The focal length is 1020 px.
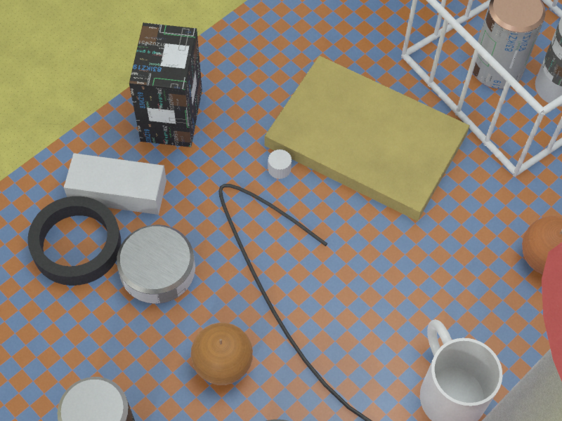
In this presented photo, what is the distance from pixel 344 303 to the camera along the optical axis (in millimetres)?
1144

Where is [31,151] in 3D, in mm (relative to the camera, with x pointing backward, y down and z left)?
(-2082, -121, 507)

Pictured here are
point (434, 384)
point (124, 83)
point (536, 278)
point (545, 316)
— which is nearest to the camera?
point (545, 316)

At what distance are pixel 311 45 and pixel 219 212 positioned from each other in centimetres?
26.7

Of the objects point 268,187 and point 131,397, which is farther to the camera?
point 268,187

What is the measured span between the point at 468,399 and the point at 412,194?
24.4 centimetres

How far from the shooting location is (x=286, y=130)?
1.221 m

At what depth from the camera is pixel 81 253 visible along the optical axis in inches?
45.93

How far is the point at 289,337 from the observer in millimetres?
1119

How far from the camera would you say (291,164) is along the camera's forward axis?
3.966ft

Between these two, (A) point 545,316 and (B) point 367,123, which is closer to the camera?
(A) point 545,316

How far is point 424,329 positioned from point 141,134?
0.405 m

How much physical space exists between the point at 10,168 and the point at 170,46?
3.302 feet

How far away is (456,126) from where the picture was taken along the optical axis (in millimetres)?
1229

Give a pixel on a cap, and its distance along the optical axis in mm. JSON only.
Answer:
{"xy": [279, 163], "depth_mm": 1202}

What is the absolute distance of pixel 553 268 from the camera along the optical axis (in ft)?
1.607

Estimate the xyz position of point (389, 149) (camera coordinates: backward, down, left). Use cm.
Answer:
(-121.2, -7.2, -12.9)

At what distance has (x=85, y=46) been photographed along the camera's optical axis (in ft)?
7.243
